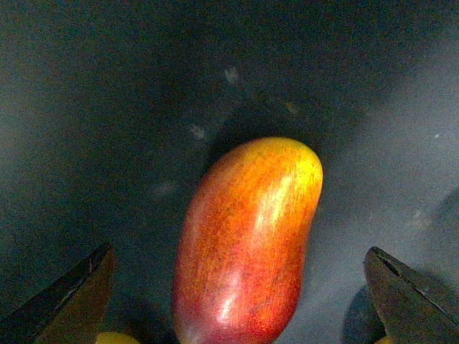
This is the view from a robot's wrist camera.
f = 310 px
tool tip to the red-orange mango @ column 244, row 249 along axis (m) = 0.020
